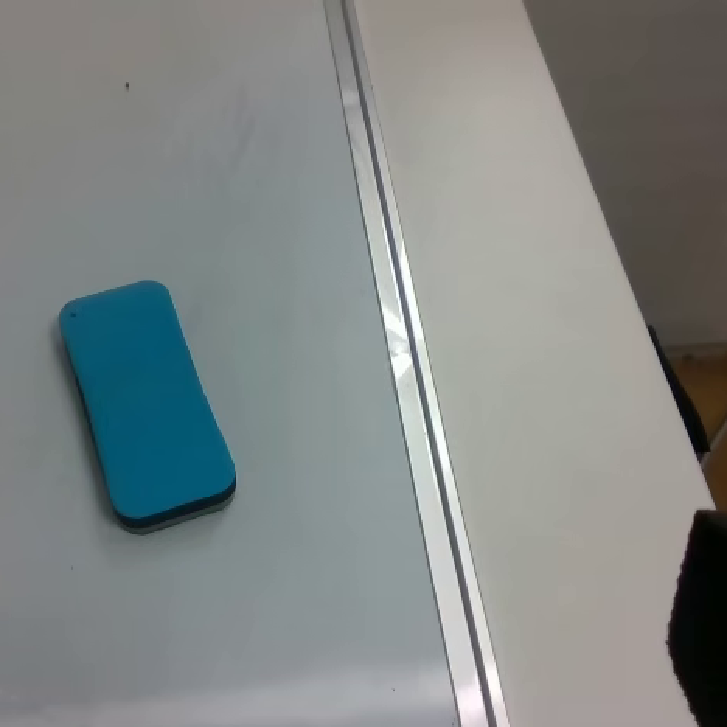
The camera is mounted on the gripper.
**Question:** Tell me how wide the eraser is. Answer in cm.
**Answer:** 5.4 centimetres

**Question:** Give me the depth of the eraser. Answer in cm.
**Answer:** 42.9 centimetres

